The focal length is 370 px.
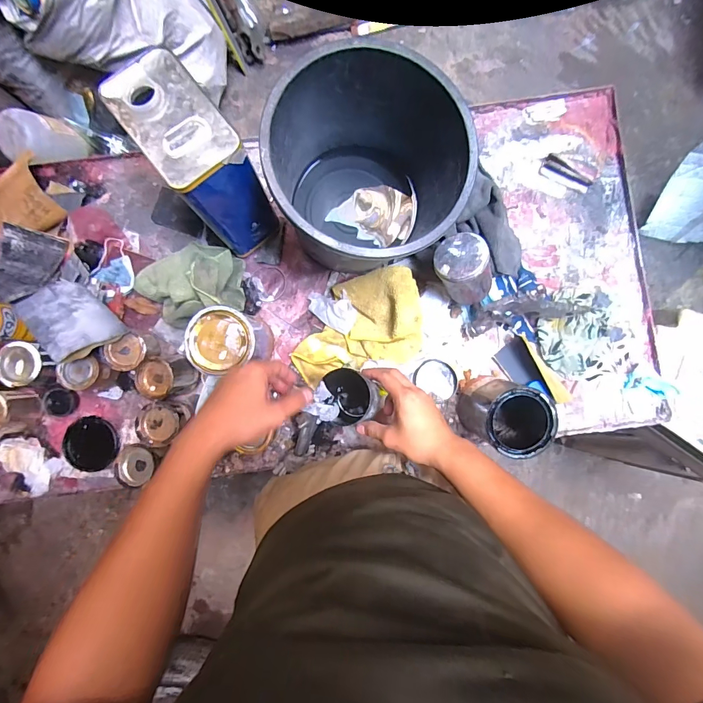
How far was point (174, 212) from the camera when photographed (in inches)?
27.74

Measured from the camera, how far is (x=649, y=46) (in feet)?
4.884

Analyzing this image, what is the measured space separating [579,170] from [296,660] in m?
0.837

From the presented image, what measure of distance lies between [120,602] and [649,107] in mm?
2160

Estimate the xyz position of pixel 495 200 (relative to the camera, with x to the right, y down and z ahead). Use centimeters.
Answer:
(24.4, -25.5, 63.2)

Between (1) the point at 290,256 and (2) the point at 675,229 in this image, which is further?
(2) the point at 675,229

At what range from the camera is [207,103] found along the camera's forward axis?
0.454 meters

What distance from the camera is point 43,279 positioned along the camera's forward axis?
0.666 m

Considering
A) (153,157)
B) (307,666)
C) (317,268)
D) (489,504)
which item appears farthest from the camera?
(317,268)

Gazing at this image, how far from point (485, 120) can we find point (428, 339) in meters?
0.435

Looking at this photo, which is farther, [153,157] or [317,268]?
[317,268]

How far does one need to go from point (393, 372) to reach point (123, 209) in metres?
0.612

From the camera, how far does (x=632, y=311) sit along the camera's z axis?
67.5 centimetres

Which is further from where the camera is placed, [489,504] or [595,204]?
[595,204]

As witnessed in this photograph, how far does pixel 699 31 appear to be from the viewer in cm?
146.6

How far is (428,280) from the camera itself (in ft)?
2.216

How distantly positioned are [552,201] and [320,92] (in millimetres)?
471

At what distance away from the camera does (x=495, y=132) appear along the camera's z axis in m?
0.711

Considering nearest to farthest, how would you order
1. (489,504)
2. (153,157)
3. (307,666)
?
(307,666) < (489,504) < (153,157)

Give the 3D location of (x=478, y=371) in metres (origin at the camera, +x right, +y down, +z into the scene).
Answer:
(0.233, 0.038, 0.683)

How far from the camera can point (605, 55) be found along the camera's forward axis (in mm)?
1508

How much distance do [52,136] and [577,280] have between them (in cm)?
150.3

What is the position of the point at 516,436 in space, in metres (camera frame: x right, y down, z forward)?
(0.292, 0.151, 0.662)
